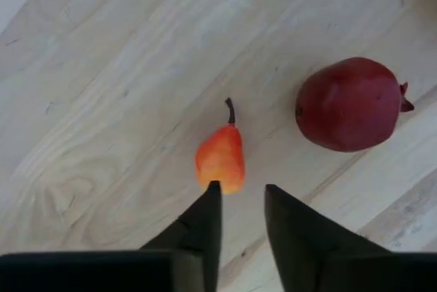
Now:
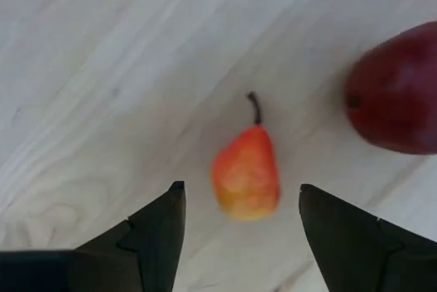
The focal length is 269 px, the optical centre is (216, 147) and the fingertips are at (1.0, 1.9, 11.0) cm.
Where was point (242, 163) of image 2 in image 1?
[218, 152]
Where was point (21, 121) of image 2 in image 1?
[52, 113]
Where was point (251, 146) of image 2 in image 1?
[225, 140]
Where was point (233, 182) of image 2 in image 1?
[211, 166]
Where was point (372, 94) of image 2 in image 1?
[310, 107]
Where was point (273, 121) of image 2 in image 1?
[243, 121]
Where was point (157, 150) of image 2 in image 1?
[155, 139]
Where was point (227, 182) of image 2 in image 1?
[206, 165]
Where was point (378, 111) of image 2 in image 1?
[312, 120]
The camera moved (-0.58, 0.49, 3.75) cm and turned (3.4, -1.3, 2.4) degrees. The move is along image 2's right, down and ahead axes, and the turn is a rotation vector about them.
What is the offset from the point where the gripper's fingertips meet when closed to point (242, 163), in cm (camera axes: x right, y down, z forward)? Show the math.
Match in image 1: (218, 152)
Lens distortion: small
Without the rotation = (218, 152) rotated by (-3.4, 1.3, -2.4) degrees = (225, 168)
Disparity in x = 225 - 242 = -17 px
Pixels from centre = 225 - 216 = 9 px
Depth = (focal length * move right - pixels from centre * move ahead) / disparity = (269 * (-0.58) - 9 * 3.75) / (-17) = (-156.02 - 33.75) / (-17) = -189.77 / (-17) = 11.2 cm
Right of the camera = (x - centre x) * depth / focal length = (242 - 216) * 11.2 / 269 = 1.1 cm
Down from the camera = (y - centre y) * depth / focal length = (163 - 147) * 11.2 / 269 = 0.7 cm
Offset = (right, down, depth) - fingertips = (1.1, 0.7, 11.2) - (1.0, 1.9, 11.0) = (0.1, -1.2, 0.2) cm
Would closing now pinch that exact spot? maybe
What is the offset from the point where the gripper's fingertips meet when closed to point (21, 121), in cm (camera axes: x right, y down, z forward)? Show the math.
Match in image 1: (52, 113)
Lens distortion: small
Without the rotation = (52, 113) rotated by (-3.4, 1.3, -2.4) degrees = (60, 136)
Disparity in x = 60 - 21 = 39 px
Pixels from centre = 60 - 216 = -156 px
Depth = (focal length * move right - pixels from centre * move ahead) / disparity = (269 * (-0.58) - (-156) * 3.75) / 39 = (-156.02 - (-585)) / 39 = 428.98 / 39 = 11.0 cm
Right of the camera = (x - centre x) * depth / focal length = (21 - 216) * 11.0 / 269 = -8.0 cm
Down from the camera = (y - centre y) * depth / focal length = (121 - 147) * 11.0 / 269 = -1.1 cm
Offset = (right, down, depth) - fingertips = (-8.0, -1.1, 11.0) - (1.0, 1.9, 11.0) = (-9.0, -3.0, 0.0) cm
Would closing now pinch that exact spot? no
